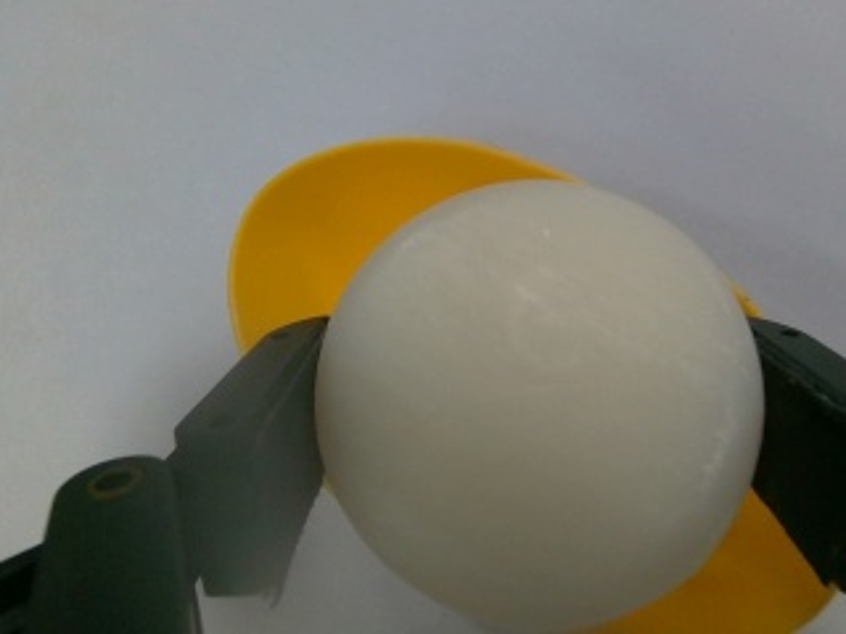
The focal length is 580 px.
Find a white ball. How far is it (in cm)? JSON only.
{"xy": [538, 389], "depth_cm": 7.3}
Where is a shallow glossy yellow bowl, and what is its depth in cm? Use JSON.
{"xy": [337, 204], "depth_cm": 12.8}
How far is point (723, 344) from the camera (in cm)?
7.8
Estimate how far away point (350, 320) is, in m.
0.082
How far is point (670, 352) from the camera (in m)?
0.075
